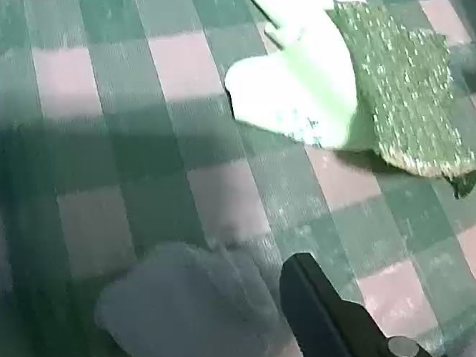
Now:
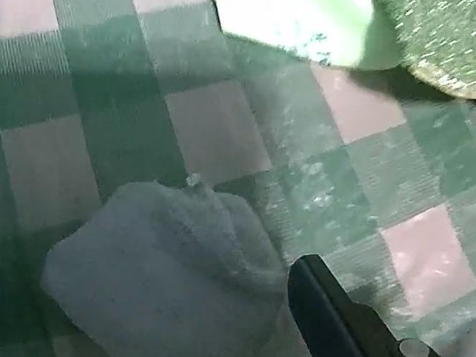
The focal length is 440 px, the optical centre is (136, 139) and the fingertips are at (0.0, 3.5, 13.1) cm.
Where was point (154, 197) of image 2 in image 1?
[182, 254]
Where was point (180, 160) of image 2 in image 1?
[198, 224]
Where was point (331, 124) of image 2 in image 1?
[319, 196]
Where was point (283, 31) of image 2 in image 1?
[284, 118]
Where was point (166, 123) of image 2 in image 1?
[188, 194]
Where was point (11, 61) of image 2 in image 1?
[64, 140]
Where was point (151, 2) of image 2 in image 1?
[178, 92]
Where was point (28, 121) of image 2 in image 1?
[79, 189]
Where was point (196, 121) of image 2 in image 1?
[212, 192]
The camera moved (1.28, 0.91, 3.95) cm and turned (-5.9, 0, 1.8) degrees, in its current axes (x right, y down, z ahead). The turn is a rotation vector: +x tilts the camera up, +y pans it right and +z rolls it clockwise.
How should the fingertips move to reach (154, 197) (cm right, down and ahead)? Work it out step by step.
In image 1: (182, 254)
Lens distortion: too large to triangulate
Estimated depth ≈ 13.2 cm
Right of the camera = (x - centre x) * depth / focal length = (154 - 136) * 13.2 / 440 = 0.5 cm
Down from the camera = (y - centre y) * depth / focal length = (197 - 139) * 13.2 / 440 = 1.7 cm
Offset = (right, down, depth) - fingertips = (0.5, 1.7, 13.2) - (0.0, 3.5, 13.1) = (0.5, -1.8, 0.1) cm
Between the fingers? maybe
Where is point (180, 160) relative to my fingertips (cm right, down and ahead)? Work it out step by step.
In image 1: (198, 224)
Lens distortion: too large to triangulate
Estimated depth ≈ 14.9 cm
Right of the camera = (x - centre x) * depth / focal length = (180 - 136) * 14.9 / 440 = 1.5 cm
Down from the camera = (y - centre y) * depth / focal length = (160 - 139) * 14.9 / 440 = 0.7 cm
Offset = (right, down, depth) - fingertips = (1.5, 0.7, 14.9) - (0.0, 3.5, 13.1) = (1.5, -2.8, 1.8) cm
Between the fingers? no
